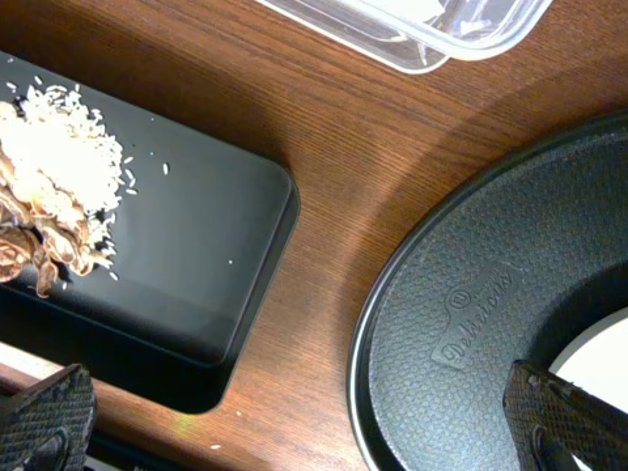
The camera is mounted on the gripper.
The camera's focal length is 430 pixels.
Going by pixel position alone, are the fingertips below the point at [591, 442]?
No.
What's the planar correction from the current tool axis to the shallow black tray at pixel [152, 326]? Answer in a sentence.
It's 112 mm to the left and 126 mm down in the gripper's frame.
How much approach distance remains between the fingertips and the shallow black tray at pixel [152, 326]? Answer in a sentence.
Depth-wise, along the approach, the shallow black tray at pixel [152, 326] lies in front of the fingers by 183 mm.
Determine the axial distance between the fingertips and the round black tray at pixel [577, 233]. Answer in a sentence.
In the pointing direction, the distance still to close between the jaws and the round black tray at pixel [577, 233] is 163 mm.
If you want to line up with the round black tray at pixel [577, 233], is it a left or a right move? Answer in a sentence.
With the gripper as reference, the round black tray at pixel [577, 233] sits to the right.
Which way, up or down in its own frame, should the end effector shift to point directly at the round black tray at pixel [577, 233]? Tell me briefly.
It's down.
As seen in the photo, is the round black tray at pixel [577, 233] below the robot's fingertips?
No.
